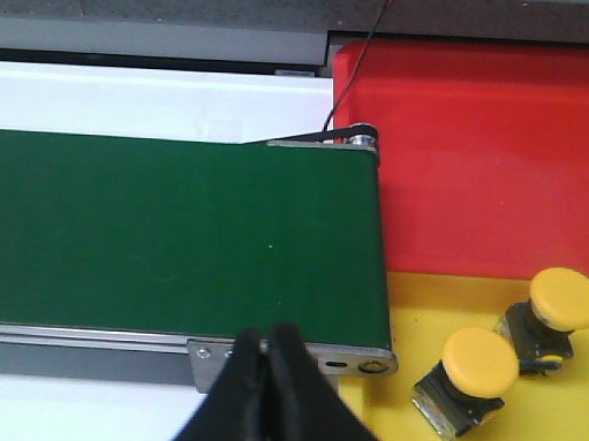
The red tray at pixel <496, 162> is at a depth of nineteen inches.
Between the yellow tray at pixel <575, 438> and the point at <228, 91>, the greater distance from the camera belongs to the point at <228, 91>.
The estimated depth of the point at <540, 88> from the camera is twenty-one inches.
The point at <157, 430> appears at a camera distance of fourteen inches.
